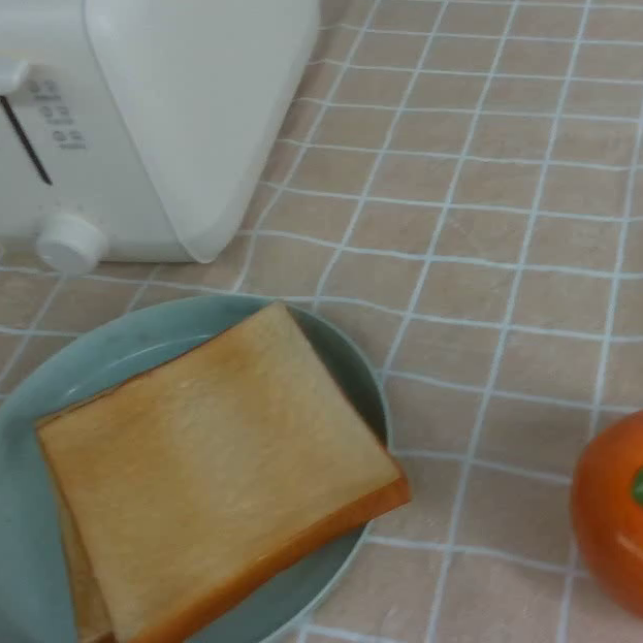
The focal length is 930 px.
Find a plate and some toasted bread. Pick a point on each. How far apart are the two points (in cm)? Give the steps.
Plate: pixel (2, 538), depth ~ 38.7 cm
Toasted bread: pixel (222, 465), depth ~ 36.4 cm
Gap across the image ~ 10.2 cm
Depth gap = 38.7 - 36.4 = 2.3 cm
Distance = sqrt(gap across the image**2 + depth gap**2) = sqrt(10.2**2 + 2.3**2) = 10.5 cm
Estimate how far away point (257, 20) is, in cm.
49.0
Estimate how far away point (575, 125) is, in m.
0.533
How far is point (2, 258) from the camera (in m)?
0.512
